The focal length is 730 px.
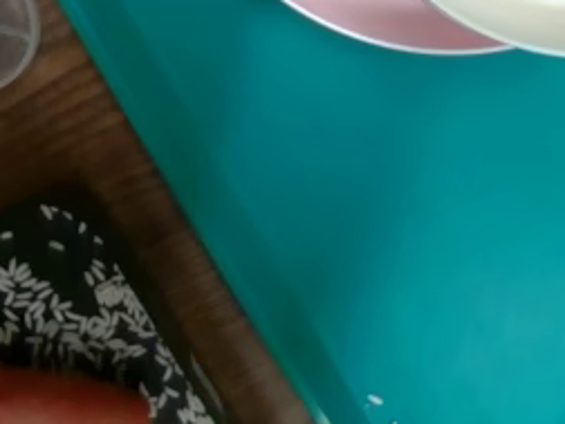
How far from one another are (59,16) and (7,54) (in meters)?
0.02

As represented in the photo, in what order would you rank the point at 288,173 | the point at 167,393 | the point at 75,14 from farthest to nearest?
the point at 167,393 → the point at 288,173 → the point at 75,14

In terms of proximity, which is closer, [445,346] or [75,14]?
[75,14]

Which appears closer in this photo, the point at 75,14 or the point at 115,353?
the point at 75,14

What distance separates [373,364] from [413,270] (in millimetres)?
40

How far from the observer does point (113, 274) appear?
0.862ft

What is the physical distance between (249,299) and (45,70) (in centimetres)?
10.4

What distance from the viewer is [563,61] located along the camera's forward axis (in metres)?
0.25

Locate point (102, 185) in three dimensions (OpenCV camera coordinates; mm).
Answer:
(-64, -10, 256)

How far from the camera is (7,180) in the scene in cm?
25.3

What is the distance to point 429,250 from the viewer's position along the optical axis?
0.876 feet

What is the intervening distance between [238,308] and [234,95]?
0.265ft

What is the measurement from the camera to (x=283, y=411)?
290mm

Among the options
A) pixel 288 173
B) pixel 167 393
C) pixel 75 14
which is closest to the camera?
pixel 75 14

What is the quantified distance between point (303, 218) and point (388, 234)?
1.23 inches

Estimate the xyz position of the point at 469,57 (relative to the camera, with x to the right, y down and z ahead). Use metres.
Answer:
(0.063, -0.053, 0.245)

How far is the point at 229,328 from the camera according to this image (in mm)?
277

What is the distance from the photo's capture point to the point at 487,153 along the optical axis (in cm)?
25.6

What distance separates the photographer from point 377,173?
25.7 cm

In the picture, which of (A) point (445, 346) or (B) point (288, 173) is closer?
(B) point (288, 173)

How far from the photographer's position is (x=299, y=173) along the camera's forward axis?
0.837 ft

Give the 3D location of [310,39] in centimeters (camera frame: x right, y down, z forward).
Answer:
(0.9, -5.8, 24.0)

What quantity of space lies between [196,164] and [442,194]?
0.09 meters
